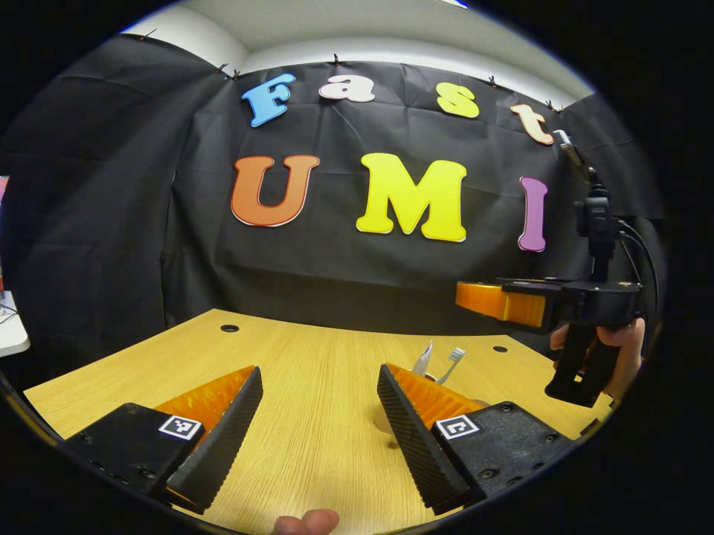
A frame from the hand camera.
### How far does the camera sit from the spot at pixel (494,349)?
around 57.2 cm

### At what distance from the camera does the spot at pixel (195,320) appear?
around 50.5 cm

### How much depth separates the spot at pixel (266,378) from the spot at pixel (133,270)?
around 13.5 cm

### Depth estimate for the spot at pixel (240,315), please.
around 62.2 cm

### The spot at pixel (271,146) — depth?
around 68.3 cm

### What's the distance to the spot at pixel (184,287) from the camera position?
around 64.5 cm

